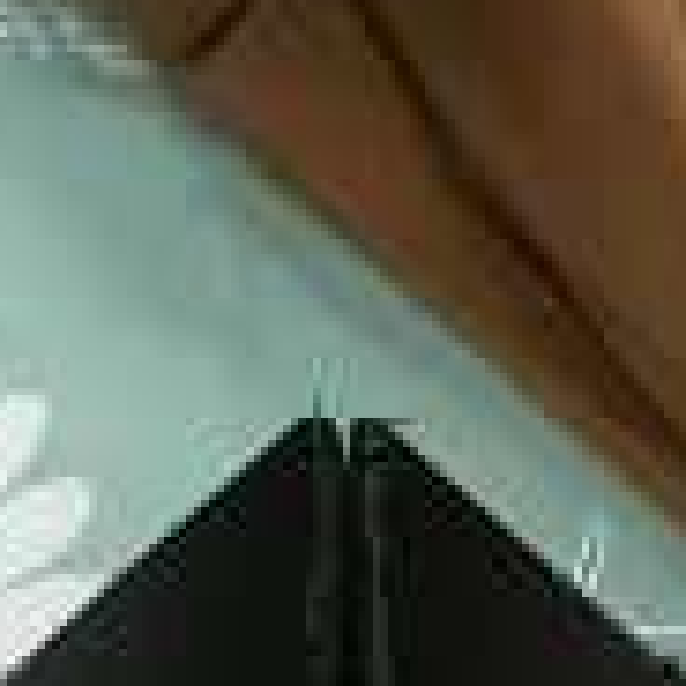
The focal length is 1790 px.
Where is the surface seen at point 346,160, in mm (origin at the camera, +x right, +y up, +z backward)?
(1, 37, -363)

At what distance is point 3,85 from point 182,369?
2.52 inches

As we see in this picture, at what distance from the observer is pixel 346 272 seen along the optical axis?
1.202 feet

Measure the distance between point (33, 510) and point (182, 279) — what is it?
0.171ft

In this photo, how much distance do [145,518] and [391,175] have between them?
3.42 inches

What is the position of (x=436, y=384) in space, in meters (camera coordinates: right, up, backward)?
(0.020, -0.009, -0.380)

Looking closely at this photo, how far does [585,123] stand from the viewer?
364mm

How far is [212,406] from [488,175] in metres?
0.078

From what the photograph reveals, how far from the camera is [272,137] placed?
1.155ft

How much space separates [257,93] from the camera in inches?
13.75

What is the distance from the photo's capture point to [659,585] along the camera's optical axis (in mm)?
418

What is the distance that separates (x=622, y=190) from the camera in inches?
14.60

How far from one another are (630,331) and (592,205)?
0.108 ft

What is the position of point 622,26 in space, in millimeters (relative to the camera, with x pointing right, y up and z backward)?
(56, 63, -353)

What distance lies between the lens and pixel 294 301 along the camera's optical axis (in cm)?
35.9

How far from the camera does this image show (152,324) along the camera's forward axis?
0.341m

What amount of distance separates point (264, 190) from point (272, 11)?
3.5 centimetres

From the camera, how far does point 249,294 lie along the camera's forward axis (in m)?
0.353
